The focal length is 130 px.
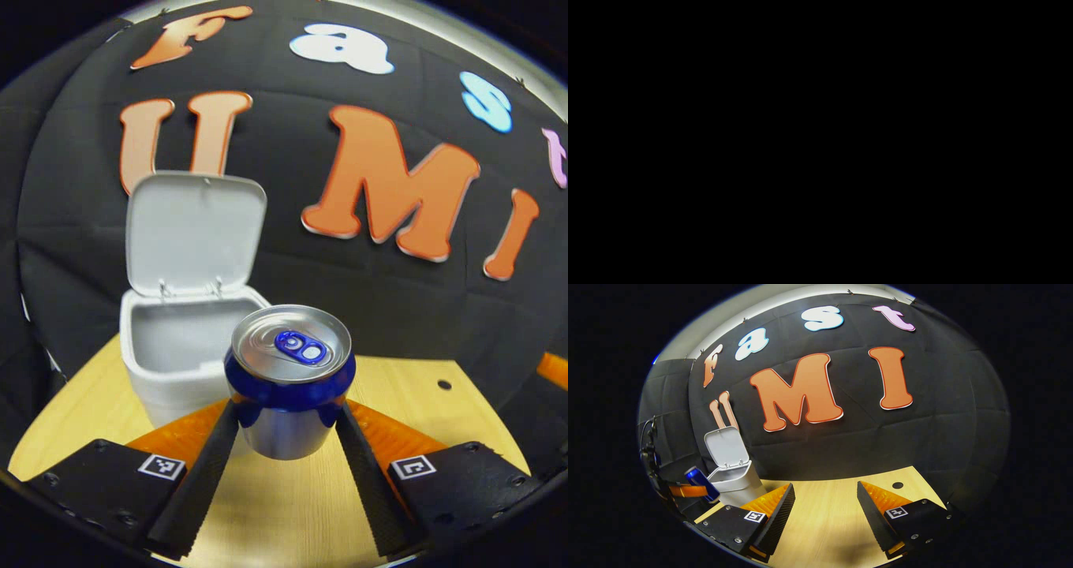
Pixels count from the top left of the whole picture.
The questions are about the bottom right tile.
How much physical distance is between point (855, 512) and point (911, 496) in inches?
9.75

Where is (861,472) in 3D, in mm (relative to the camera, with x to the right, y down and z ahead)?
(208, 246, 582)

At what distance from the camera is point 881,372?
43.2cm

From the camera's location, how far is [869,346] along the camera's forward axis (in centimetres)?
40.2

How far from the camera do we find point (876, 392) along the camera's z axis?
1.515 feet

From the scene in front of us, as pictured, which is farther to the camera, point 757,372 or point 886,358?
point 757,372

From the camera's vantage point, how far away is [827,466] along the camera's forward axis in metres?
0.596

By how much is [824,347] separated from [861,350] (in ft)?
0.518

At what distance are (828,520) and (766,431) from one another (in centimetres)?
52.9

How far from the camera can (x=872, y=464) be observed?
1.839ft

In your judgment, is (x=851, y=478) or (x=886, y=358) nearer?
(x=886, y=358)

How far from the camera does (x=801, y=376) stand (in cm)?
47.9

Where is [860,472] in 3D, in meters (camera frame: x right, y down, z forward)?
(0.202, 0.252, 0.584)

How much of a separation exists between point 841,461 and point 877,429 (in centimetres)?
23.7

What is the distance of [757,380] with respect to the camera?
50.8cm

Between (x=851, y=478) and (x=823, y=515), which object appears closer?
(x=823, y=515)

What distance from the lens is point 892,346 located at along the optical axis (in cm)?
37.9
